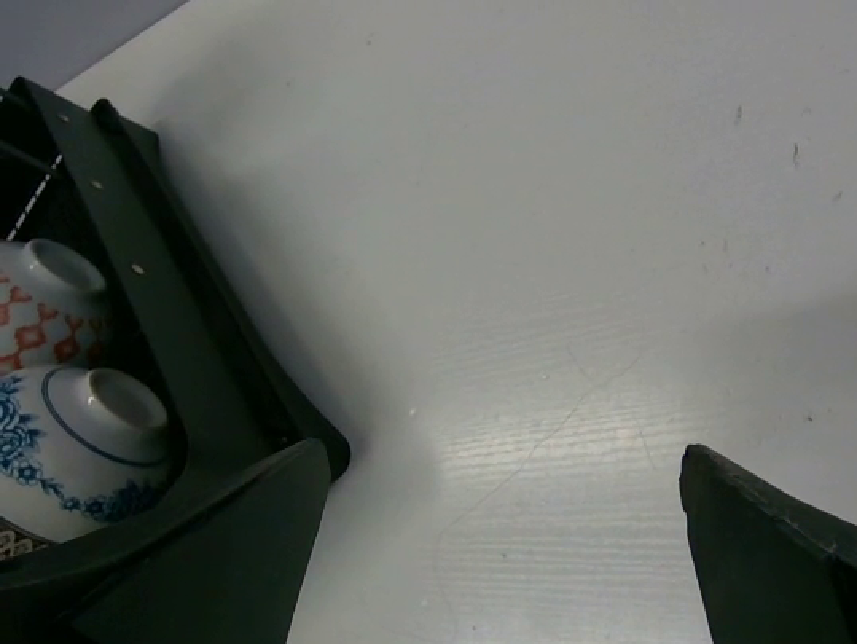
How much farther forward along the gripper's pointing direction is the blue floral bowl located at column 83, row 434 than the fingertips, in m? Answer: about 0.099m
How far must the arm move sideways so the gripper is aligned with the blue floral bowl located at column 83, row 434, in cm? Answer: left by 22.1cm
